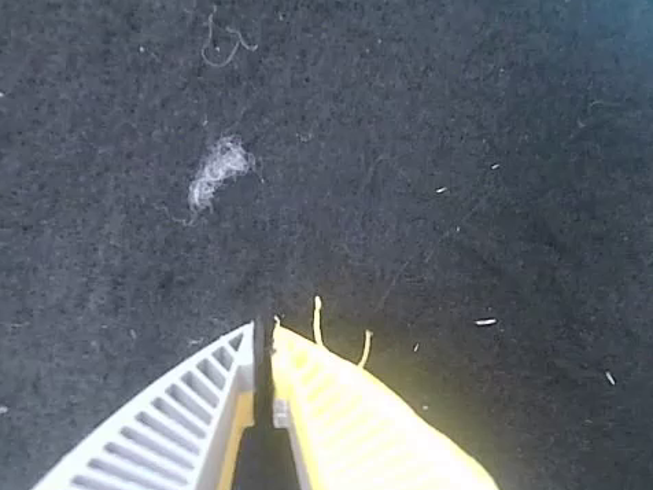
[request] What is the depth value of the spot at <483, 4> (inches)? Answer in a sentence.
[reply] The distance from the camera to the spot at <483, 4> is 5.8in.
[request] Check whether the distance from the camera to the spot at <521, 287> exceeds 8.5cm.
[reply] yes
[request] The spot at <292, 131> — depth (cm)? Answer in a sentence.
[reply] The spot at <292, 131> sits 14.0cm from the camera.
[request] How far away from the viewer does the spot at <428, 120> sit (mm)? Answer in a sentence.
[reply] From where the picture was taken, the spot at <428, 120> is about 143mm away.
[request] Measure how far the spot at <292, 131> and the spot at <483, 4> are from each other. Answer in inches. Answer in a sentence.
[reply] The distance separating the spot at <292, 131> and the spot at <483, 4> is roughly 2.1in.
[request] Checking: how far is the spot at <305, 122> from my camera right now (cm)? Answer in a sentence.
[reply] The spot at <305, 122> sits 14.0cm from the camera.
